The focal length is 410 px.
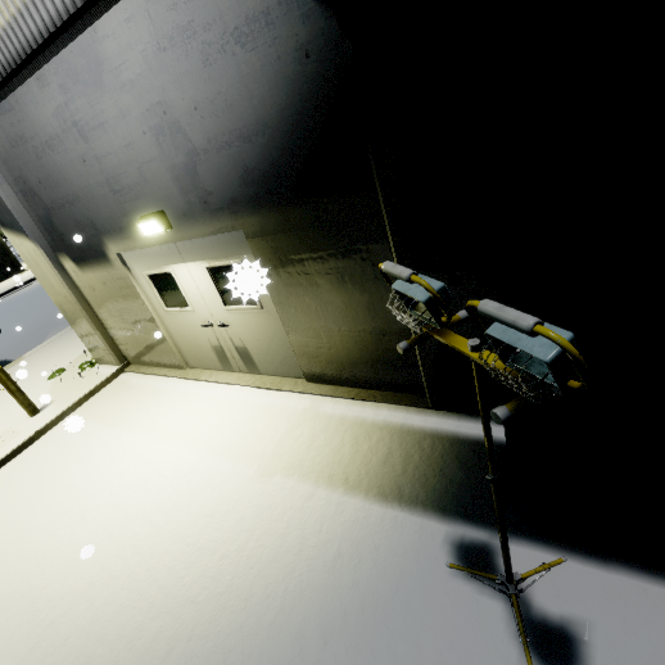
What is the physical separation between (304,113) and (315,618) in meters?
4.53

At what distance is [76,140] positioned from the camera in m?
5.69

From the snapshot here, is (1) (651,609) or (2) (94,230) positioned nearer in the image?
(1) (651,609)

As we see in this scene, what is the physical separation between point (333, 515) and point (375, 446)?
100cm

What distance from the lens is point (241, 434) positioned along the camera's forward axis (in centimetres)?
578

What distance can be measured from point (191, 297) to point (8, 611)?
457 cm

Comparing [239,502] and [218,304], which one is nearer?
[239,502]

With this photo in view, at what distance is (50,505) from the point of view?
5.68 metres

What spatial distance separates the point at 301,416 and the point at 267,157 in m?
3.33

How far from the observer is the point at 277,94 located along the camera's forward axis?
4000mm

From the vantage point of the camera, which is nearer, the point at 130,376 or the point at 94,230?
the point at 94,230

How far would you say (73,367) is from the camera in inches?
381

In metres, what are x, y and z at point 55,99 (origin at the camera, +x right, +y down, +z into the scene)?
(-3.69, -3.08, 5.42)

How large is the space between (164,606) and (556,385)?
4172 mm

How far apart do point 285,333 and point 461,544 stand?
3.58m

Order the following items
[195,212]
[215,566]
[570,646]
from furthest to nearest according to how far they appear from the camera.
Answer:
1. [195,212]
2. [215,566]
3. [570,646]

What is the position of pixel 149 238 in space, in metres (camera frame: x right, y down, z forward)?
(-2.78, -1.41, 6.16)

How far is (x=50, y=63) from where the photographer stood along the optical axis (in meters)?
5.11

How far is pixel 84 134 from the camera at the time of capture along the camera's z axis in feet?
18.2

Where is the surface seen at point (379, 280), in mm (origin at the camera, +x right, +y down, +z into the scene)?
(512, -569, 4657)

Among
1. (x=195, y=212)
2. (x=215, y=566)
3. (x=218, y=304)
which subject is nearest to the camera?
(x=215, y=566)

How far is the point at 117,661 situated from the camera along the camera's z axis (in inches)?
138

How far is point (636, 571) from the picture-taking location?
3055mm
